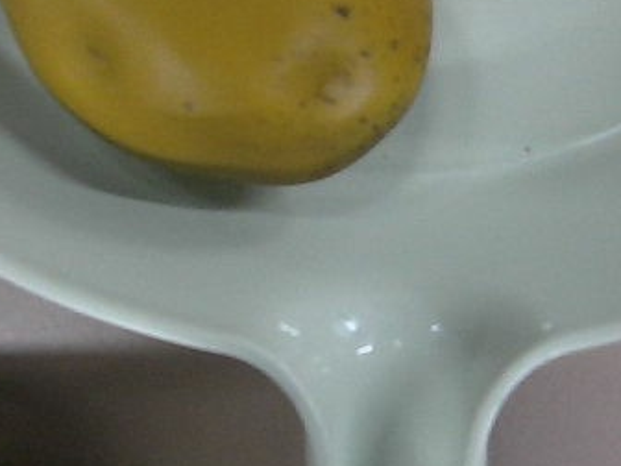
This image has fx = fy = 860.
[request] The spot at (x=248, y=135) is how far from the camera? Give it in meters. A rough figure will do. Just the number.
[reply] 0.14
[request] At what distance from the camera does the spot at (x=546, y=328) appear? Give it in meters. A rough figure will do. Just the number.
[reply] 0.15
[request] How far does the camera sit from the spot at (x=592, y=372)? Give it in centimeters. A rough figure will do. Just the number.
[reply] 23
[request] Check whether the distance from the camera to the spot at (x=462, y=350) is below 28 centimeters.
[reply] yes
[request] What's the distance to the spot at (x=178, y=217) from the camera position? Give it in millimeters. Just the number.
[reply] 171
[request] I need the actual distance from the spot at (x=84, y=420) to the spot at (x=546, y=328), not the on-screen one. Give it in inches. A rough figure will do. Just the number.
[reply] 5
